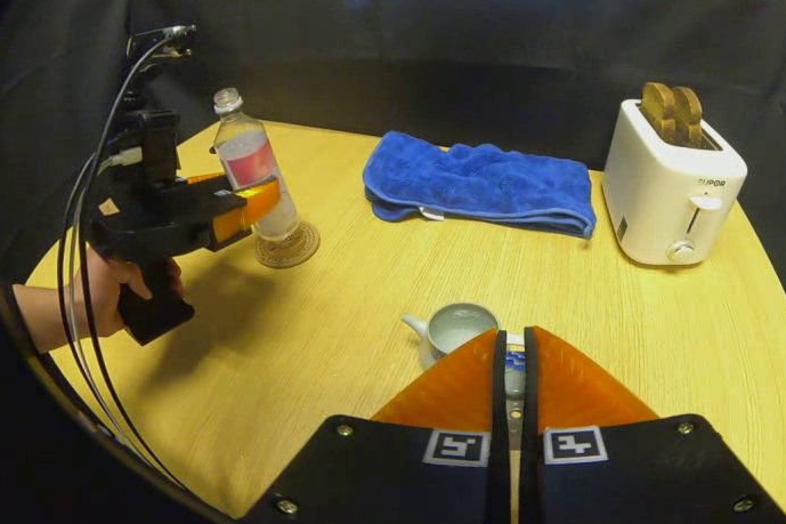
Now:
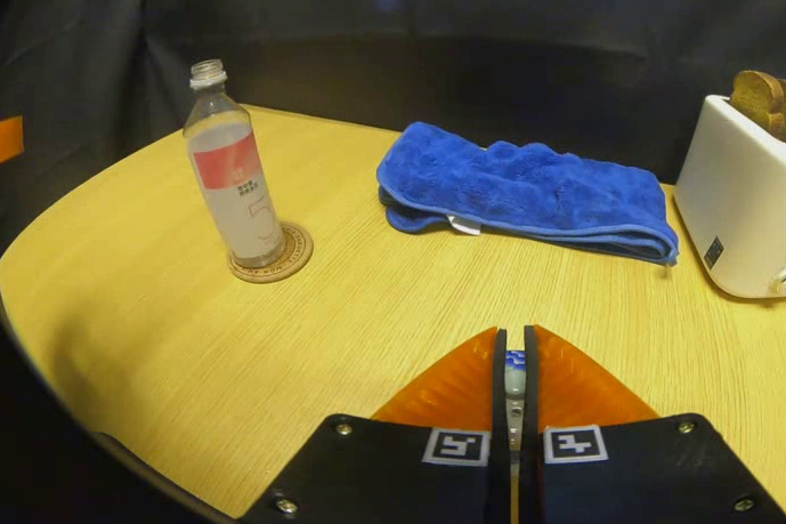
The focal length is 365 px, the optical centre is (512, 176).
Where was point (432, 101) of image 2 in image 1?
[401, 110]
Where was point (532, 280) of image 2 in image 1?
[482, 254]
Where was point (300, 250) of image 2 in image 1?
[310, 241]
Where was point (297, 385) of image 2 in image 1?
[321, 335]
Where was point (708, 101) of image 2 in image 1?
[623, 106]
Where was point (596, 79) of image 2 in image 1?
[533, 90]
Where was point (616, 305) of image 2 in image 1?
[544, 269]
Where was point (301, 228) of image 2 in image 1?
[309, 223]
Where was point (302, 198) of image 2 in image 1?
[308, 196]
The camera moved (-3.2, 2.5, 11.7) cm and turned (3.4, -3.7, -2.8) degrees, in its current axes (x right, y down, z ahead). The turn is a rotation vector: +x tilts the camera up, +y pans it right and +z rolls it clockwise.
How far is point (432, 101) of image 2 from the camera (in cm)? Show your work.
Match in image 1: (401, 110)
Lens distortion: too large to triangulate
Depth ≈ 52.0 cm
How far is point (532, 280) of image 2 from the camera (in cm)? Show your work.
Match in image 1: (482, 254)
Lens distortion: too large to triangulate
Depth ≈ 30.9 cm
